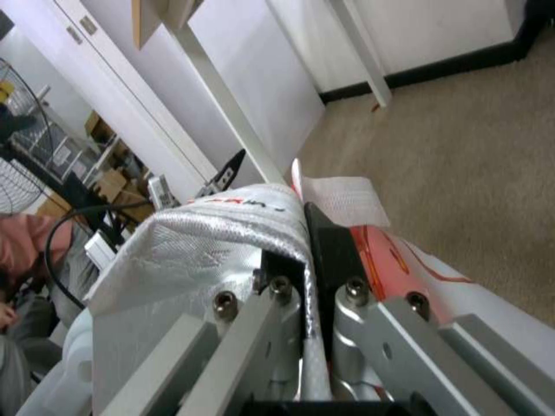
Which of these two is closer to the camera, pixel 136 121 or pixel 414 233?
pixel 414 233

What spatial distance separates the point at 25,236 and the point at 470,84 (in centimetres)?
192.9

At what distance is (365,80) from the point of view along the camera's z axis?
4.073ft

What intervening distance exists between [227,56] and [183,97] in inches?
9.73

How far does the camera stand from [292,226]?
12.0cm

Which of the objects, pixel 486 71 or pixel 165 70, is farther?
pixel 165 70

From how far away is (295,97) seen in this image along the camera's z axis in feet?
4.749

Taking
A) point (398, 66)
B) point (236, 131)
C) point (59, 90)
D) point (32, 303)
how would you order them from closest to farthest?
point (236, 131), point (398, 66), point (32, 303), point (59, 90)

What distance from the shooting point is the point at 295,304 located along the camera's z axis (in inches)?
3.71

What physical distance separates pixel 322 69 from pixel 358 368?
4.683 feet

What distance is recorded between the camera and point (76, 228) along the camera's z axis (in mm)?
1511

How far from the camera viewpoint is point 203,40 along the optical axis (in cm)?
119.2

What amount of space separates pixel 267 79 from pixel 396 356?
1.385 m

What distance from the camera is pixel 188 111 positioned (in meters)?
1.188

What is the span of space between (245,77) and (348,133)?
0.514 m

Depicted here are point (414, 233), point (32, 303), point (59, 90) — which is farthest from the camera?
point (59, 90)

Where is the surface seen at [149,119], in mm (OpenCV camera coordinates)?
(-470, -249, 1011)

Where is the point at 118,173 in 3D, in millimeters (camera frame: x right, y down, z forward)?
(-1759, -310, 3045)

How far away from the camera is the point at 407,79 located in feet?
3.516

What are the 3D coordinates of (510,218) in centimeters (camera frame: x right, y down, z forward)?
(48.6, 1.1, 58.0)

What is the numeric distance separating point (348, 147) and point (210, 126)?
0.607 m

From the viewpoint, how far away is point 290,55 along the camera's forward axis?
1.410 meters

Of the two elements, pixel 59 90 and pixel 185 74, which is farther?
pixel 59 90
